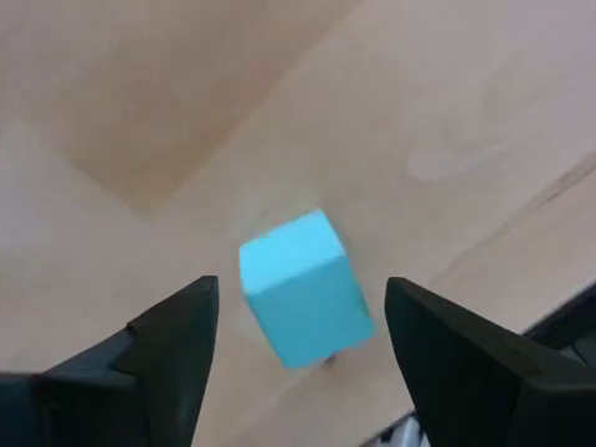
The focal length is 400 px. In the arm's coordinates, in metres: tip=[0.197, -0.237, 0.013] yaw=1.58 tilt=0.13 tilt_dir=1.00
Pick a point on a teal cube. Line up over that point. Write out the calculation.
Teal cube: at (307, 304)
Where the gripper would land: (308, 294)
Offset right in the image ≈ 0.000 m
Offset up in the image ≈ -0.004 m
Image right, in the arm's axes = (cos(yaw), sin(yaw)) = (cos(1.58), sin(1.58)) = (-0.009, 1.000)
Image up, in the arm's axes = (-sin(yaw), cos(yaw)) = (-1.000, -0.009)
Move = offset right × image right + offset up × image up = 0.000 × (-0.009, 1.000) + (-0.004) × (-1.000, -0.009) = (0.004, 0.000) m
Goal = tip + move = (0.197, -0.237) + (0.004, 0.000) = (0.201, -0.237) m
Length of the move = √(0.004² + 0.000²) = 0.004 m
Lined up before the move (within 0.02 m)? 0.004 < 0.02, so yes
